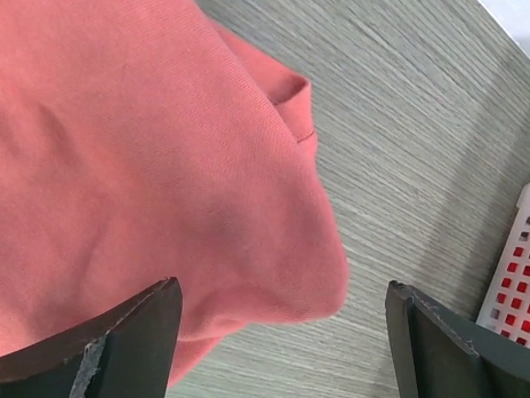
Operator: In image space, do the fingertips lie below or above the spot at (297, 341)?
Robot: above
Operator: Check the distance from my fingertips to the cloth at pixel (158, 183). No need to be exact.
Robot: 0.06 meters
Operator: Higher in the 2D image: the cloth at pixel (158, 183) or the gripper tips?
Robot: the cloth at pixel (158, 183)
